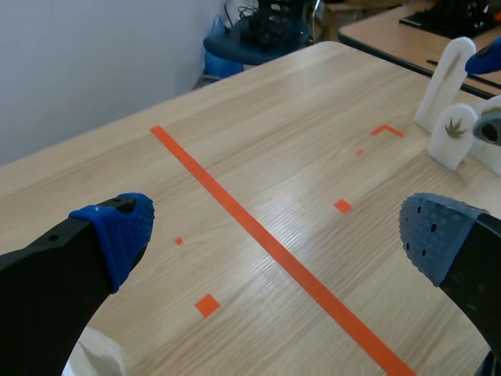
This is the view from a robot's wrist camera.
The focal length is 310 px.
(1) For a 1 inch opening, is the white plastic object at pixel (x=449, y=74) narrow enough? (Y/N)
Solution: N
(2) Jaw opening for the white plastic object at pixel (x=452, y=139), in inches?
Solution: 2
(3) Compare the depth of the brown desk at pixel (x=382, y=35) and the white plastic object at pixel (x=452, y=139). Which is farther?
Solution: brown desk
